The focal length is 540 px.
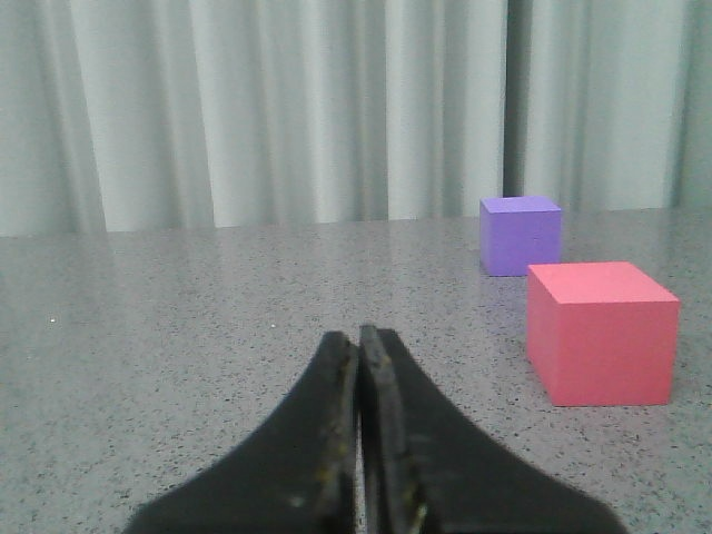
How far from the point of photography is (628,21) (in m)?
0.658

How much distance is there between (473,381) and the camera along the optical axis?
32.5cm

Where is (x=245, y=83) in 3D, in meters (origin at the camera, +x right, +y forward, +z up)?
(-0.141, 0.691, 0.200)

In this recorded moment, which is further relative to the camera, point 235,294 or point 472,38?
point 472,38

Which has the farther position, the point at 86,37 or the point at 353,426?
the point at 86,37

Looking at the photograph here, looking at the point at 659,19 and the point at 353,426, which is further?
the point at 659,19

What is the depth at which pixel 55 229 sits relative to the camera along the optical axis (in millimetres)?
748

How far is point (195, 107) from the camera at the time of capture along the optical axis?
2.309ft

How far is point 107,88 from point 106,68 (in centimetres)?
2.4

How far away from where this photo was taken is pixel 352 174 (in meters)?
0.724

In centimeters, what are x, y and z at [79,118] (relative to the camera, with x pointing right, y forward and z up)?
(-35.8, 71.0, 16.0)

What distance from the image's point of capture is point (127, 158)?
0.709 metres

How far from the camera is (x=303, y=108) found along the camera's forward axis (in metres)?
0.696

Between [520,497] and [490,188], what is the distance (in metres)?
0.667

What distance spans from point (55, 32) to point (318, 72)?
334mm

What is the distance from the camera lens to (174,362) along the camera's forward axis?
368mm

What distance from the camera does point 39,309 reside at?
47.1 centimetres

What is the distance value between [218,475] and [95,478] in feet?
0.789

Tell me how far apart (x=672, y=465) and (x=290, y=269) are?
0.366 m

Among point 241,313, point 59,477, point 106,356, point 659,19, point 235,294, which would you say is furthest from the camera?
point 659,19

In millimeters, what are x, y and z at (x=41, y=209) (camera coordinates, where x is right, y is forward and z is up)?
(-421, 736, 43)

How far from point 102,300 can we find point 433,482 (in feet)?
1.578

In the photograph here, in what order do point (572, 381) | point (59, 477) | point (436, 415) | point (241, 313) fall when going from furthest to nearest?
point (241, 313) > point (572, 381) > point (59, 477) > point (436, 415)
